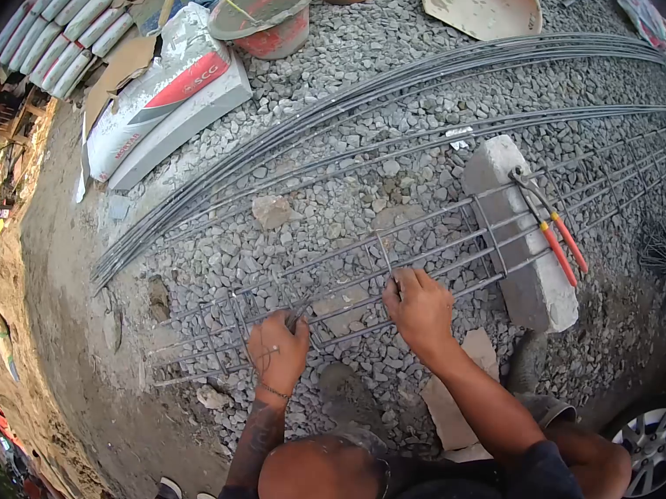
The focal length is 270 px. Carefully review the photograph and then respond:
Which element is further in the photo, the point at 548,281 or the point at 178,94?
the point at 178,94

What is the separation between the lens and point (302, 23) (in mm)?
502

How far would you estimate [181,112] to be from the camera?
0.577 metres

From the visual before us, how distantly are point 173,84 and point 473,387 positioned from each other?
0.845 meters

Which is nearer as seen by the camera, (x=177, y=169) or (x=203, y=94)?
(x=203, y=94)

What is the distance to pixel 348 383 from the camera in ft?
1.629

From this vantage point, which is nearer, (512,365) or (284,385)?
(284,385)

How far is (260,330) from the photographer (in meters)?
0.331

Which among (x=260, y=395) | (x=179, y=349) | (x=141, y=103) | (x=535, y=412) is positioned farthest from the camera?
(x=179, y=349)

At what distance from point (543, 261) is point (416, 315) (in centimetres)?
25.1

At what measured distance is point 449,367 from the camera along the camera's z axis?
10.87 inches

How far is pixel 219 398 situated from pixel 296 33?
0.964m

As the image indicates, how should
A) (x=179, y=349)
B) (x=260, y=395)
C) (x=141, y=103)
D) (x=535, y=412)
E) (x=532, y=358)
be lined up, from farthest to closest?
(x=179, y=349), (x=141, y=103), (x=532, y=358), (x=535, y=412), (x=260, y=395)

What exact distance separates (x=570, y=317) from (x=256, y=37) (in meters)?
0.875

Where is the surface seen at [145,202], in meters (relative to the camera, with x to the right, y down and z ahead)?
(-0.589, -0.152, 0.684)

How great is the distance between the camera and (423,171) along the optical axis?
1.919 ft

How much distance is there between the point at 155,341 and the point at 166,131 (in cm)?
61.4

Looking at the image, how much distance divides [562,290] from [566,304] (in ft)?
0.087

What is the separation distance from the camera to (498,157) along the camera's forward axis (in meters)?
0.375

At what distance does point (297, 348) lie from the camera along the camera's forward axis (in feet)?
1.093

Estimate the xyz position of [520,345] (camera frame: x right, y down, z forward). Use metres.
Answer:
(0.432, 0.218, 0.480)

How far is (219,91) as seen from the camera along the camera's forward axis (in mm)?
557

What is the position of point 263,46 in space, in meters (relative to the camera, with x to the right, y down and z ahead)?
(-0.185, -0.523, 0.530)
